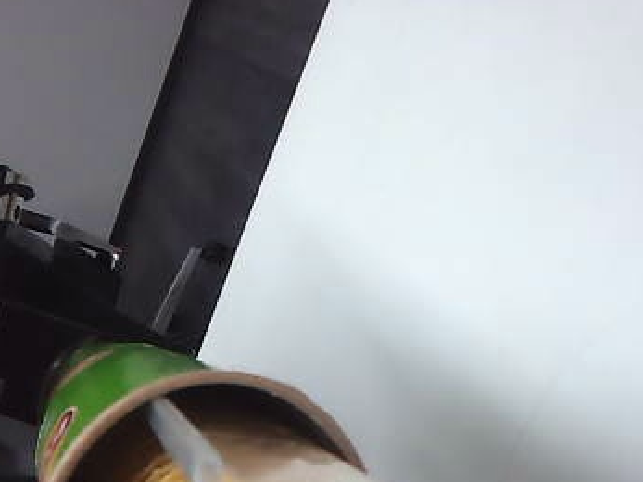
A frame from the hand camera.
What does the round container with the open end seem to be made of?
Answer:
It seems to be made of cardboard, with a brownish rim.
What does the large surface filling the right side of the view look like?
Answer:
It is a plain, smooth white surface with a soft shadow across its lower part.
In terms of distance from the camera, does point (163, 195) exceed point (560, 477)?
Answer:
yes
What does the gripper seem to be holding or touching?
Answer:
a green, round, open-topped container
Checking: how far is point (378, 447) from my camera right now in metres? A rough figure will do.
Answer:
0.4 meters
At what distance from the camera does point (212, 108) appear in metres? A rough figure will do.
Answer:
2.8 meters
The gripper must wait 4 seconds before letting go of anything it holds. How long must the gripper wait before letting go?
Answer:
4 seconds
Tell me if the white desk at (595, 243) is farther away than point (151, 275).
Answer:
no
